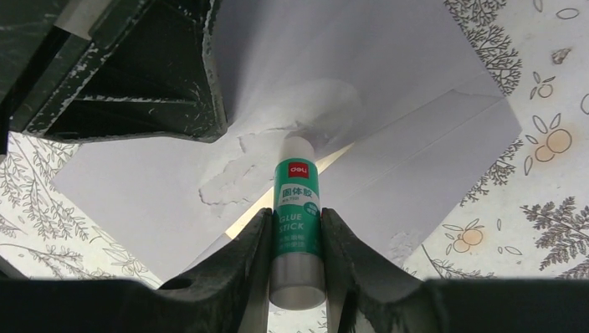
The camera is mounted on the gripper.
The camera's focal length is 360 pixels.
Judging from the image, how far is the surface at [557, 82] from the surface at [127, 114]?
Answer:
17.2 centimeters.
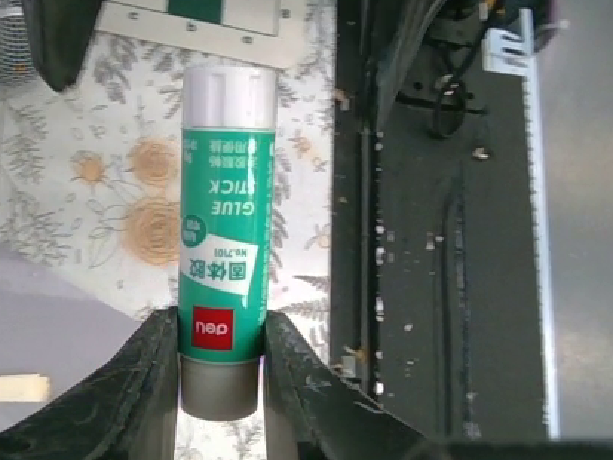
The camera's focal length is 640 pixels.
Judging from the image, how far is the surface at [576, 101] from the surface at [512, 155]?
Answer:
8.1 centimeters.
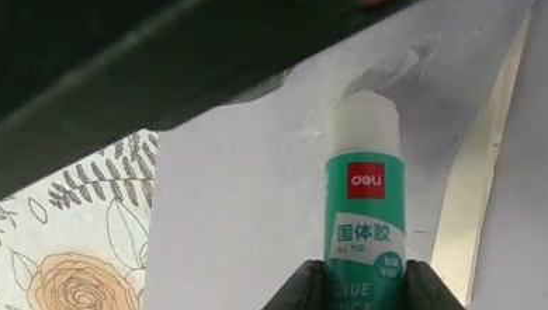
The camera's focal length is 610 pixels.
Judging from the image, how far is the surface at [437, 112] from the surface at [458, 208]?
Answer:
2.9 centimeters.
